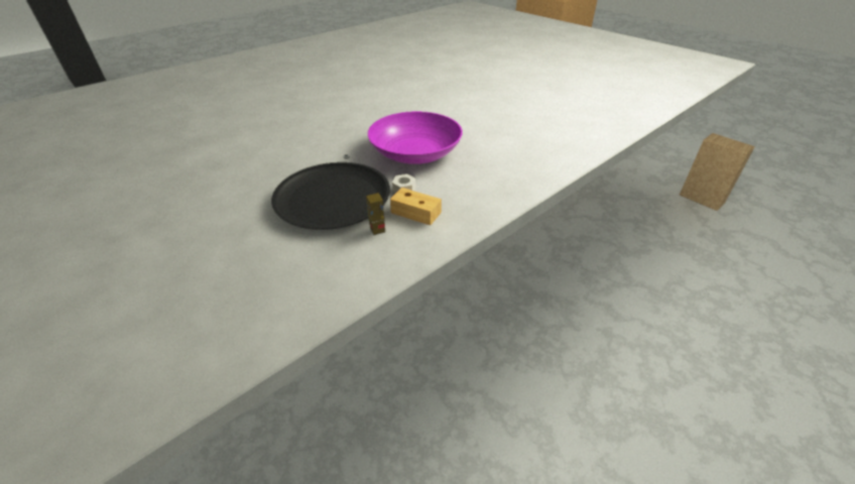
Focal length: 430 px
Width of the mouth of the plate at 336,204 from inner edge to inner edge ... 6.6 inches
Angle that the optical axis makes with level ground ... 40 deg
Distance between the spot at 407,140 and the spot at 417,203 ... 9.1 inches
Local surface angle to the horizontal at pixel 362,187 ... 0 deg
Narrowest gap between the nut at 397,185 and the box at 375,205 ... 3.0 inches
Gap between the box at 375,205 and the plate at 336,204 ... 0.2 inches
